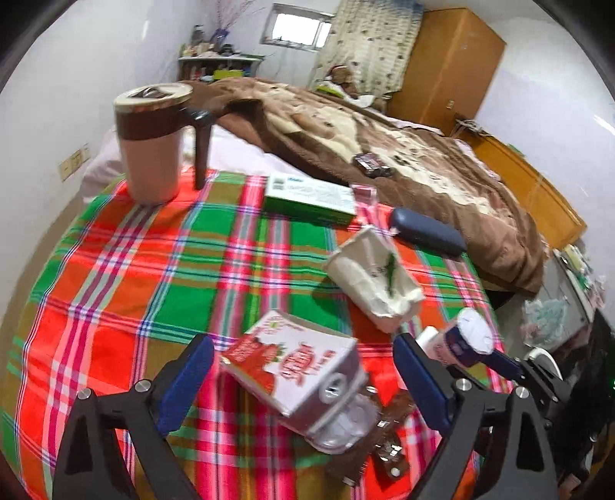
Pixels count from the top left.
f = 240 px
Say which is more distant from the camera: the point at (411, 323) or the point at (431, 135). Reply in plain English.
The point at (431, 135) is the more distant one.
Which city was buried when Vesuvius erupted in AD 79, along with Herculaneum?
Pompeii was buried in that eruption.
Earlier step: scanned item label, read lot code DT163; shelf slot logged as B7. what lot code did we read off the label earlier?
DT163
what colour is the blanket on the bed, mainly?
Brown with cream patterning
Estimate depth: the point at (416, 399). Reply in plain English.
I'd say 8.0 centimeters.
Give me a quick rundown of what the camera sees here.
A table with a bright plaid cloth holds a tall mug, a green and white box, a dark elongated case, a crumpled white item and a red and white box near the gripper. Behind it is a bed with a brown patterned blanket, with a curtain, a small window and wooden furniture further back.
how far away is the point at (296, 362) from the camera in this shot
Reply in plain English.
The point at (296, 362) sits about 10.7 centimeters away.
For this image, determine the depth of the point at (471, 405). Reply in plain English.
It's roughly 5.5 centimeters from the lens.
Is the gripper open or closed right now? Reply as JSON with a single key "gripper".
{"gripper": "open"}
